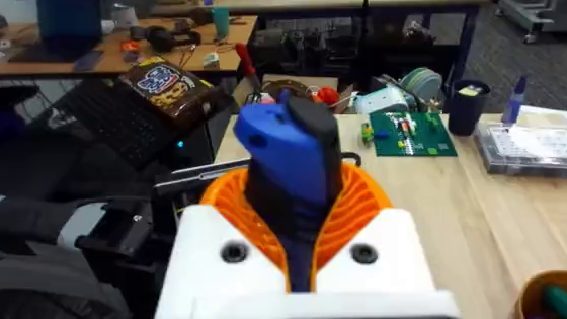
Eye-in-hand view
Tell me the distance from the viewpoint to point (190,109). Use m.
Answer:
0.902 m
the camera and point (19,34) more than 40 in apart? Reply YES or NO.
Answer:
YES
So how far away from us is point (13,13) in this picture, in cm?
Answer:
239.4 cm
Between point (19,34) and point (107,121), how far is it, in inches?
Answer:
57.8 in
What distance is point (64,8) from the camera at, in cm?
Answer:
183.2 cm
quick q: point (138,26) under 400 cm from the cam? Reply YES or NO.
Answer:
YES
